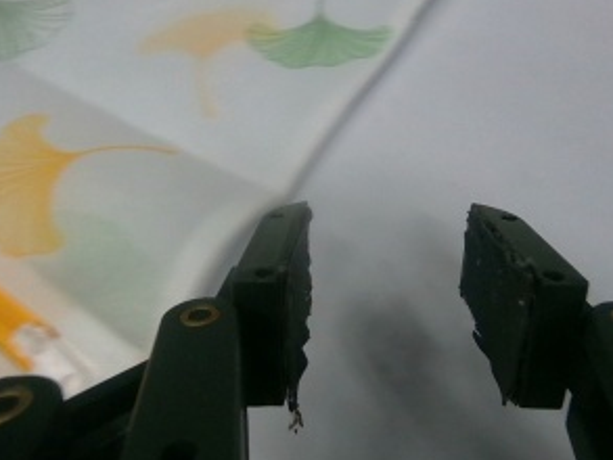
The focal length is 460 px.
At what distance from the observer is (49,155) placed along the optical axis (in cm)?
16.3

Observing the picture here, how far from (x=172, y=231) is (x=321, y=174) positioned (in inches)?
1.97

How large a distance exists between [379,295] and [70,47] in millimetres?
159

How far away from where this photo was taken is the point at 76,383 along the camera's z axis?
12.5cm

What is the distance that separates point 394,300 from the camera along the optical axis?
12.8cm

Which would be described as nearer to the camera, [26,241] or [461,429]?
[461,429]

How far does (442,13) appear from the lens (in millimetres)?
179

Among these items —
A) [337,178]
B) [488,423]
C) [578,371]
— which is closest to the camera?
[578,371]

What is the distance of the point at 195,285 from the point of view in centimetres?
12.4

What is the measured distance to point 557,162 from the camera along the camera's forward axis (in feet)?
0.470

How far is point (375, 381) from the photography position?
11.9cm

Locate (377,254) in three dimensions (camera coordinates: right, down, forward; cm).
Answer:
(2.2, 0.7, 13.5)

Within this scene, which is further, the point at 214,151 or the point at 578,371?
the point at 214,151

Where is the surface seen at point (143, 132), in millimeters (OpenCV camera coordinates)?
(-57, -34, 164)

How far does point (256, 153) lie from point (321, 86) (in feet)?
0.120

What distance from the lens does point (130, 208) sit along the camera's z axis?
0.150 metres

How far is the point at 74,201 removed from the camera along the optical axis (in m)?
0.154

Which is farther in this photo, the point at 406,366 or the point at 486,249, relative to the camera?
the point at 406,366

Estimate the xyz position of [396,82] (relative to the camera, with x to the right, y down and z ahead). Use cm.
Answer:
(3.3, -5.5, 16.5)

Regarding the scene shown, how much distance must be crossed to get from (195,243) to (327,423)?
0.213 feet

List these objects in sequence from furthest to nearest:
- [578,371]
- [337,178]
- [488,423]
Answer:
1. [337,178]
2. [488,423]
3. [578,371]

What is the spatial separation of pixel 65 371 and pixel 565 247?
5.72 inches

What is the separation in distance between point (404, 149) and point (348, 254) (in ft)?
0.140
